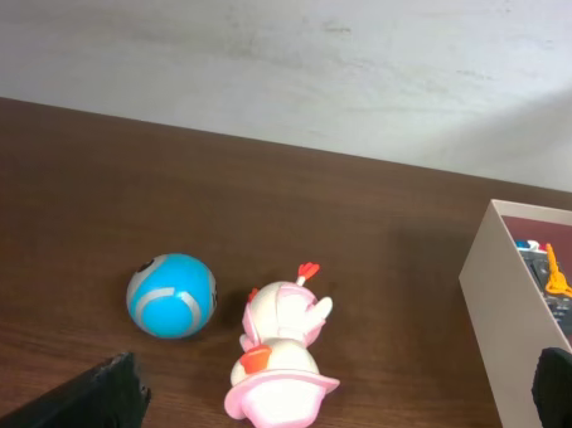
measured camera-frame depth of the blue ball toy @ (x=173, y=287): 0.265 meters
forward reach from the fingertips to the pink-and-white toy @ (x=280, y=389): 0.094 meters
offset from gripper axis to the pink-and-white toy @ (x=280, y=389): 0.035 meters to the left; 0.109 meters down
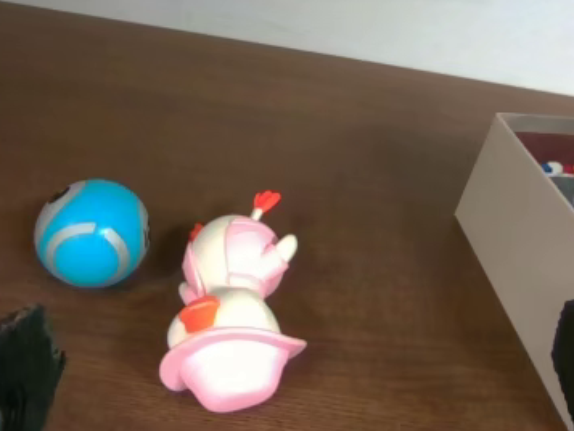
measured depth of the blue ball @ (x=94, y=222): 0.264 meters
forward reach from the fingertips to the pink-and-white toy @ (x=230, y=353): 0.093 meters
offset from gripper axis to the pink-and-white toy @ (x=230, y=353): 0.035 meters to the left; 0.108 meters down
